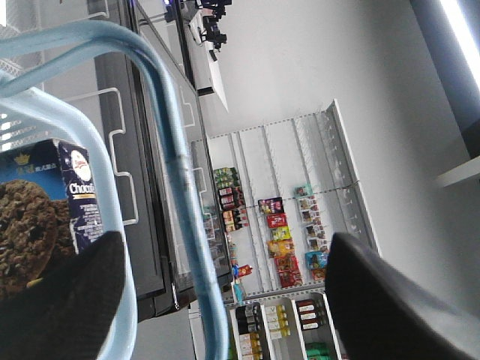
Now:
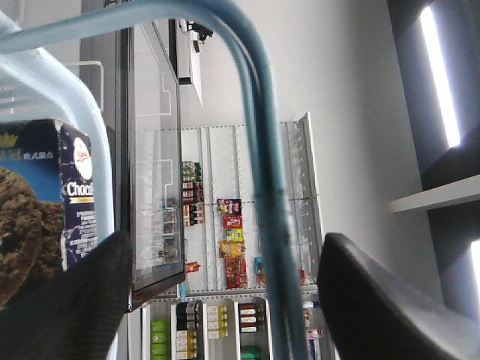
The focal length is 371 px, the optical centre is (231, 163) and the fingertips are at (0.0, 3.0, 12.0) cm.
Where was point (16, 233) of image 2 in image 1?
[39, 226]
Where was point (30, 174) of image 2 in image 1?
[42, 181]
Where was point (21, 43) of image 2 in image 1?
[17, 87]
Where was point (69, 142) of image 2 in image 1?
[67, 154]
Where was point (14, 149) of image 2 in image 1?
[28, 165]
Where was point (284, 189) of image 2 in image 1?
[182, 155]
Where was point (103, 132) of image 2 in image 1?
[102, 145]
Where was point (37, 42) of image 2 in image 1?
[27, 85]
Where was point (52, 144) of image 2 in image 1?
[54, 157]
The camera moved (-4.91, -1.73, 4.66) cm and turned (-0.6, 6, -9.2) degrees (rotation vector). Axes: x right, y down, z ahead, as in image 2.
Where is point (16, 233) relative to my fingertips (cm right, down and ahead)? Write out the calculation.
In image 1: (39, 226)
Lens distortion: small
Corrected for the turn = (39, 226) rotated by (0.6, -6, 9.2) degrees = (-21, 189)
Shift in y = 189 - 233 = -44 px
Pixels from centre = 189 - 163 = 26 px
Depth = (focal length × move down - pixels from centre × move ahead) / shift = (371 × (-1.73) - 26 × 4.66) / (-44) = (-641.83 - 121.16) / (-44) = -762.99 / (-44) = 17.3 cm
Right of the camera = (x - centre x) × depth / focal length = (16 - 231) × 17.3 / 371 = -10.0 cm
Down from the camera = (y - centre y) × depth / focal length = (233 - 163) × 17.3 / 371 = 3.3 cm
Offset = (right, down, depth) - fingertips = (-10.0, 3.3, 17.3) - (0.0, 3.0, 12.0) = (-10.0, 0.3, 5.3) cm
Between the fingers? no
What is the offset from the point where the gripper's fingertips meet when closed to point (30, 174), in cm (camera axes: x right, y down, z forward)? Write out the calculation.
In image 1: (42, 181)
Lens distortion: small
Corrected for the turn = (42, 181) rotated by (0.6, -6, 9.2) degrees = (-10, 143)
Shift in x = -10 - 30 = -40 px
Pixels from centre = -10 - 231 = -241 px
Depth = (focal length × move right - pixels from centre × move ahead) / shift = (371 × (-4.91) - (-241) × 4.66) / (-40) = (-1821.61 - (-1123.06)) / (-40) = -698.55 / (-40) = 17.5 cm
Right of the camera = (x - centre x) × depth / focal length = (30 - 231) × 17.5 / 371 = -9.5 cm
Down from the camera = (y - centre y) × depth / focal length = (174 - 163) × 17.5 / 371 = 0.5 cm
Offset = (right, down, depth) - fingertips = (-9.5, 0.5, 17.5) - (0.0, 3.0, 12.0) = (-9.5, -2.5, 5.5) cm
Between the fingers? no
